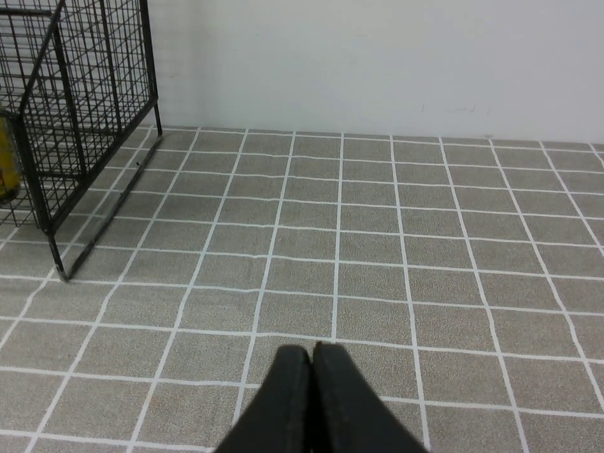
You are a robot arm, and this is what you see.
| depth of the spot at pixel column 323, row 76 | 57.1 centimetres |
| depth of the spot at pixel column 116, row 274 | 39.5 centimetres |
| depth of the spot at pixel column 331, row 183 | 51.2 centimetres |
